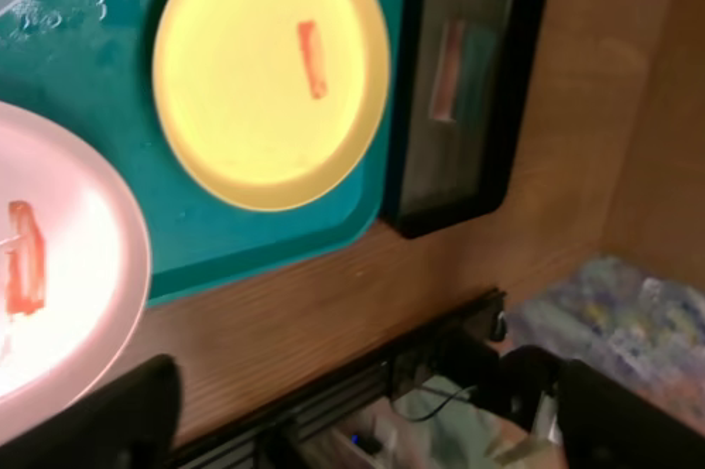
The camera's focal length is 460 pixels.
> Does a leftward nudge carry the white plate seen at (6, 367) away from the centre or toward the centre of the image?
away from the centre
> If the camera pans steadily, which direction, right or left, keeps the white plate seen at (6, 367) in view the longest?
left
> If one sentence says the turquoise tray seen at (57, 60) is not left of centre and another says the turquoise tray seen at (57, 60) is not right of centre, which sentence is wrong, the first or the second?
the first
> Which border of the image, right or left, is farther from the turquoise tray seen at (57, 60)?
right
